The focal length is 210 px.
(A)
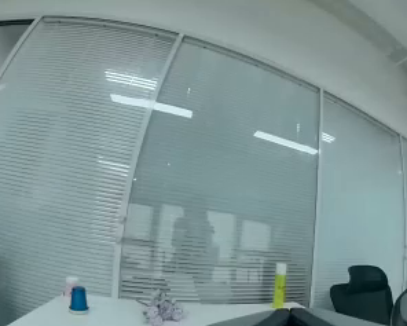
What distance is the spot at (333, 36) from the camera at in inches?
67.0 inches
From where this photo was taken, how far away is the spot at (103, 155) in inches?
42.4 inches
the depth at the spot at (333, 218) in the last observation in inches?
44.2 inches
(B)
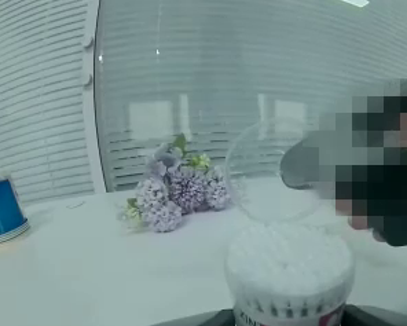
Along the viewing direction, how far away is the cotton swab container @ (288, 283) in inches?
2.3 inches
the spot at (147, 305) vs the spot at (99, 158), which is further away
the spot at (99, 158)
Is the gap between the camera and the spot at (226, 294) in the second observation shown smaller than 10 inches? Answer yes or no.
yes
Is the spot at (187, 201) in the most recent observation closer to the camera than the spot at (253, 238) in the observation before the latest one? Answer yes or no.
yes
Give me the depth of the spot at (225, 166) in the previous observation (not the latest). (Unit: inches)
44.8 inches
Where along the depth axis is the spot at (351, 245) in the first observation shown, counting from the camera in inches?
42.3 inches
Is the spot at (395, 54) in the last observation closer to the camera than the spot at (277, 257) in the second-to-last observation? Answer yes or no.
yes
